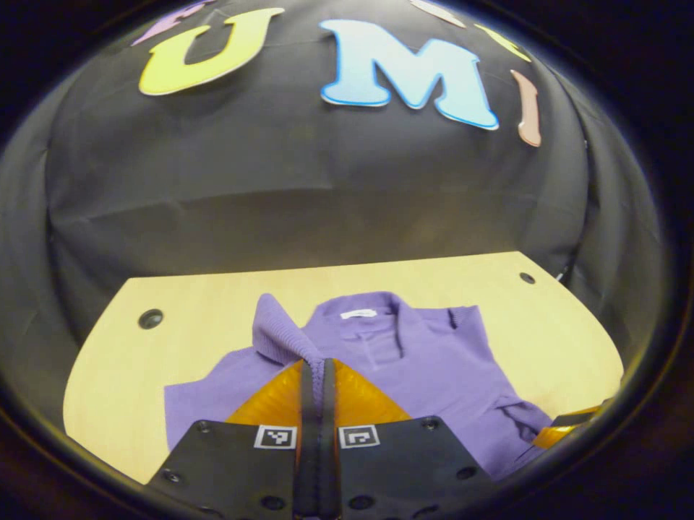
[request] What's the depth of the pale wooden table at 195,336 in this frame? Answer in a sentence.
[reply] The camera sees the pale wooden table at 195,336 at a depth of 27.1 centimeters.
[request] Range to the purple garment at 425,360? Answer in a sentence.
[reply] The picture puts the purple garment at 425,360 at a depth of 27.7 centimeters.
[request] From this vantage point, how far off is point 296,350? Tell me briefly.
[reply] Along the camera's viewing axis, point 296,350 is 14.2 centimeters out.
[request] Tell me the distance from the viewpoint to point 304,248. Tell me briefly.
[reply] Point 304,248 has a depth from the camera of 47.3 centimeters.
[request] In this picture, how far from the camera is point 134,164? Answer in a sentence.
[reply] From the viewpoint of this photo, point 134,164 is 26.9 centimeters away.
[request] Camera-to-point 511,297 range? Tell me briefly.
[reply] The picture puts point 511,297 at a depth of 42.4 centimeters.
